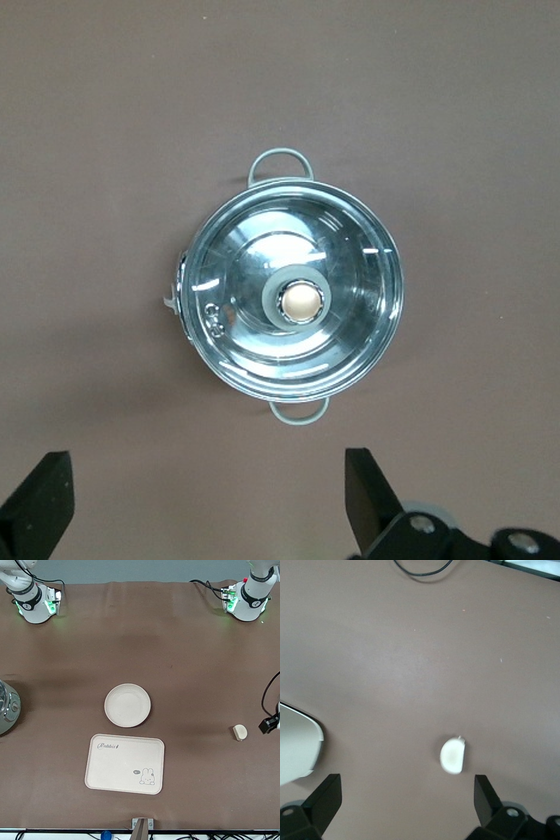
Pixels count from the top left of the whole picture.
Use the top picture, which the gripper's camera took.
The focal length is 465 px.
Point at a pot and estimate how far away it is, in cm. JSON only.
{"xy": [291, 299], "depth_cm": 44.5}
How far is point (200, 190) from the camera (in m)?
0.609
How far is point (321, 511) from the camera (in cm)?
66.2
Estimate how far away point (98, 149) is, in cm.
59.7
